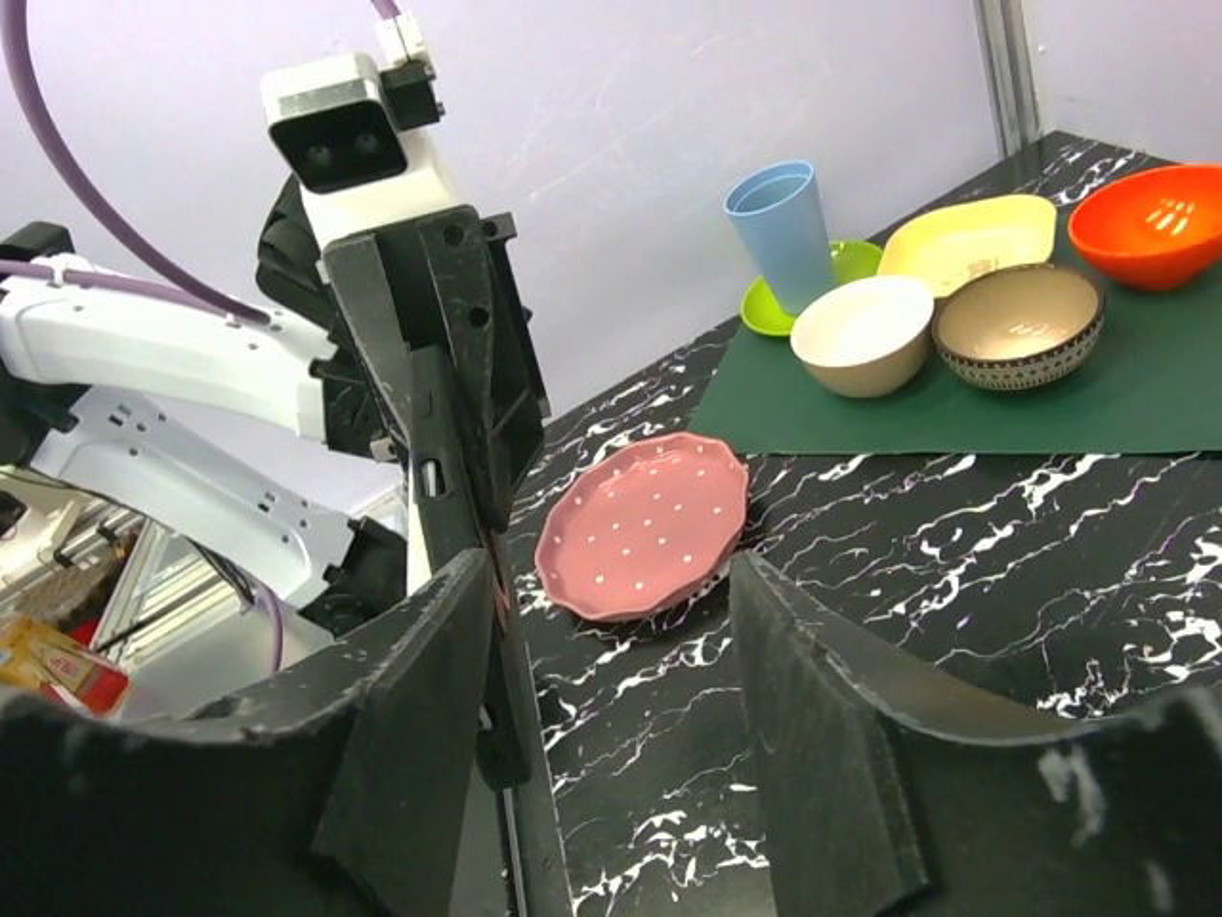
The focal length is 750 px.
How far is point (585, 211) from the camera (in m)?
0.772
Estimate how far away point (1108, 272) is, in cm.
55.9
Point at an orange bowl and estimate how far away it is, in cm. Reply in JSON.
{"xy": [1148, 230], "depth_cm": 57.0}
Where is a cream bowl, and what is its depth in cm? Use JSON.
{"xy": [860, 339], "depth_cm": 64.0}
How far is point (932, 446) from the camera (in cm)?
56.3
